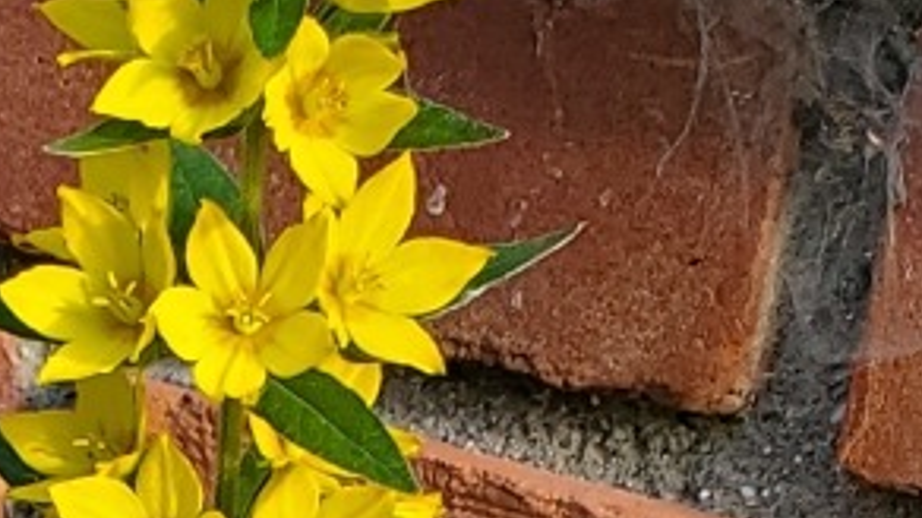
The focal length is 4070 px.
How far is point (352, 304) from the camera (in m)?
0.57
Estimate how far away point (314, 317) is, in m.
0.56
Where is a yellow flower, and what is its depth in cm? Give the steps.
Position in the image: (393, 273)
Edge pixels: (386, 165), (396, 361)
Apparent span = sqrt((396 - 386)**2 + (361 - 165)**2) = 196 px
True span ~ 2.8 cm
Distance = focal length * true span / apparent span = 4070 * 2.8 / 196 = 58.1 cm
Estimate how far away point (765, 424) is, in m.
0.70
